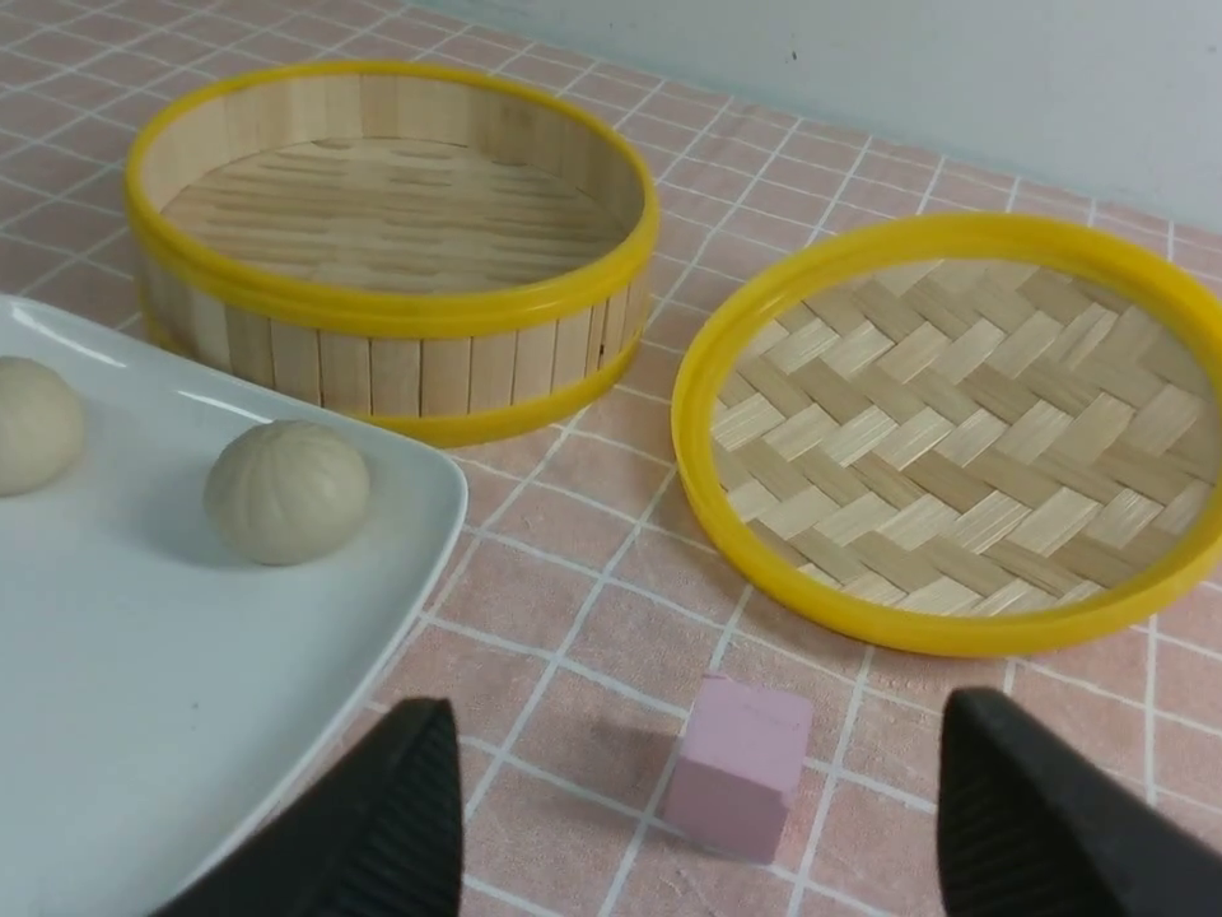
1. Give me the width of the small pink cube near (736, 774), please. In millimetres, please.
~34 millimetres
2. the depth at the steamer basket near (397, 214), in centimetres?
~55.1 centimetres
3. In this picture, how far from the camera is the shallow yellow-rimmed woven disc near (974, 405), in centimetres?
~48.3 centimetres
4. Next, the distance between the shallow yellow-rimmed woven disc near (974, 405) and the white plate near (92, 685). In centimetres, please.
~34.5 centimetres
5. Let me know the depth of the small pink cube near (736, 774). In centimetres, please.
~31.9 centimetres
